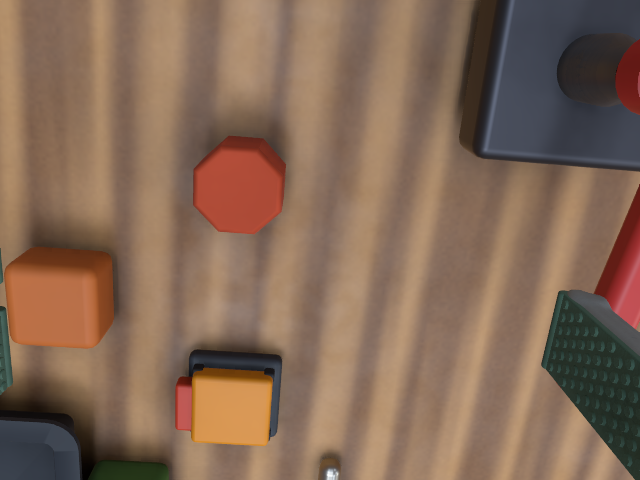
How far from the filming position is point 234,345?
1.435 feet

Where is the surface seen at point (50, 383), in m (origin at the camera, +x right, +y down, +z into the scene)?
(-0.209, 0.111, 0.445)

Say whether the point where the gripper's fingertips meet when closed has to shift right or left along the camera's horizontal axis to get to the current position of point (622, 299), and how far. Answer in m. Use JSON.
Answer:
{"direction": "right", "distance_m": 0.134}

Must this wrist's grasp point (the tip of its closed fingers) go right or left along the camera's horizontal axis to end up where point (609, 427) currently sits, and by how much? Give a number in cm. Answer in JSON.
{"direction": "right", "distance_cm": 8.4}

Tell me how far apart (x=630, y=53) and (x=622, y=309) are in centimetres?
10.9

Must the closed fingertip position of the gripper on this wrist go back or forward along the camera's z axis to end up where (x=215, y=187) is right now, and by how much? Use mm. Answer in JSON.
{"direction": "forward", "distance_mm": 177}

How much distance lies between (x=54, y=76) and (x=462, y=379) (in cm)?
36.5

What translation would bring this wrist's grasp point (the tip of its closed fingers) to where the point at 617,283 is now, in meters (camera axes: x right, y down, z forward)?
(0.132, -0.004, 0.061)

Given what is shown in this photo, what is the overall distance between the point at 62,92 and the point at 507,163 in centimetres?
30.1

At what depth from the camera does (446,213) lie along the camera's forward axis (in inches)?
16.02

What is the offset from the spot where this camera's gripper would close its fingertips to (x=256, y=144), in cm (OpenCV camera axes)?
(-2.9, -8.1, 18.4)

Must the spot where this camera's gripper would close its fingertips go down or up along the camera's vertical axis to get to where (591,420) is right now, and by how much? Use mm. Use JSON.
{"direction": "down", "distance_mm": 26}

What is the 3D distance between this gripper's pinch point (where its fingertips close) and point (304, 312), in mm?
258

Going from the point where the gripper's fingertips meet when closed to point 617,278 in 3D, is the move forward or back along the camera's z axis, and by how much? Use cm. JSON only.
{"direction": "forward", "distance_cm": 6.1}

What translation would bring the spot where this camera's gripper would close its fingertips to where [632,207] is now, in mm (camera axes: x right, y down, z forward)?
(138, -35, 60)

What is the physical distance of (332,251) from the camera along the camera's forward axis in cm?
41.4

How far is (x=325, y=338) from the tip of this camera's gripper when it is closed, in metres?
0.269

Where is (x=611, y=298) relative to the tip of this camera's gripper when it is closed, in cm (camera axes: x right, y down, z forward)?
(13.1, 0.3, 6.3)

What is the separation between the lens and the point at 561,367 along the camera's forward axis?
6.71 inches

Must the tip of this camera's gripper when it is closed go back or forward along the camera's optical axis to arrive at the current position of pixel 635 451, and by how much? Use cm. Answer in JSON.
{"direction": "back", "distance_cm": 3.9}
